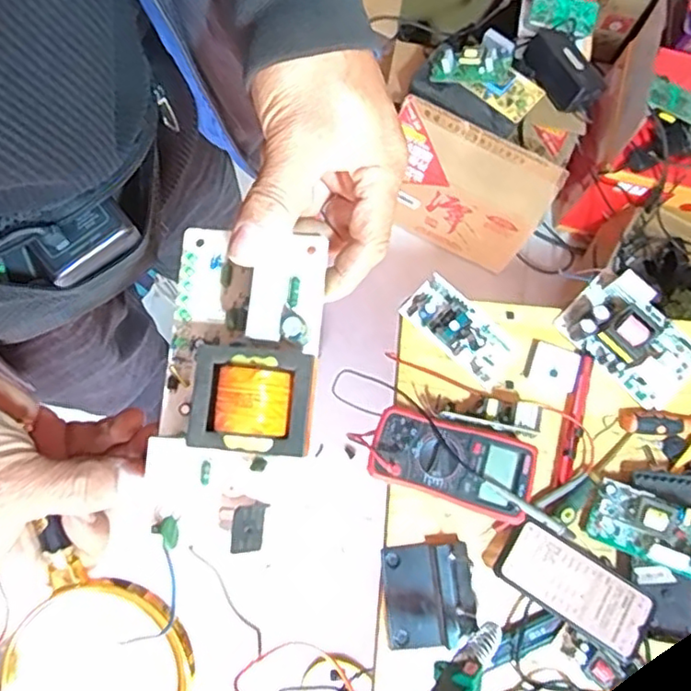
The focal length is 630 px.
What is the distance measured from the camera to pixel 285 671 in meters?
1.124

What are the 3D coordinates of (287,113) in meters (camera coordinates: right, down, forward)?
(-0.026, -0.102, 0.274)

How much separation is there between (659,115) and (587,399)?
0.635 metres

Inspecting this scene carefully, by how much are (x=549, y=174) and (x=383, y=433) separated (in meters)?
0.577

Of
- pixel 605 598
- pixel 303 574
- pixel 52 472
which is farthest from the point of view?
pixel 303 574

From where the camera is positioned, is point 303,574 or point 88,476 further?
point 303,574

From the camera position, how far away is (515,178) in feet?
3.482

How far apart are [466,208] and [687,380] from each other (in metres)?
0.516

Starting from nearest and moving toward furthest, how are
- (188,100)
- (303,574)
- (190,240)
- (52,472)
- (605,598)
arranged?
1. (52,472)
2. (190,240)
3. (188,100)
4. (605,598)
5. (303,574)

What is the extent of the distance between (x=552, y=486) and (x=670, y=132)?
726mm

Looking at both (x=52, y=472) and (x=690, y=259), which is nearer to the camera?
(x=52, y=472)

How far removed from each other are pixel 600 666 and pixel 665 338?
1.280 ft

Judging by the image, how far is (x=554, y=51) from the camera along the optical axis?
1086 millimetres

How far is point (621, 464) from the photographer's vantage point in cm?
76.1

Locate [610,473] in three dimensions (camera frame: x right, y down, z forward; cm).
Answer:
(31.2, 15.0, 74.9)

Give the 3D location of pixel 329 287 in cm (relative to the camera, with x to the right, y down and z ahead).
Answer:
(-0.8, -3.0, 32.2)

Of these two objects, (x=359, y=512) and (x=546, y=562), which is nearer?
(x=546, y=562)

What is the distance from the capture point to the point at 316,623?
1.180 meters

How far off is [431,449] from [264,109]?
51.0 centimetres

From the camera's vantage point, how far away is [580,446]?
2.481 feet

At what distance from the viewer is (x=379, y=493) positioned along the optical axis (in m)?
1.272

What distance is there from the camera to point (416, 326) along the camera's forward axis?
786 millimetres

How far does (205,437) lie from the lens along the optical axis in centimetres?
28.7
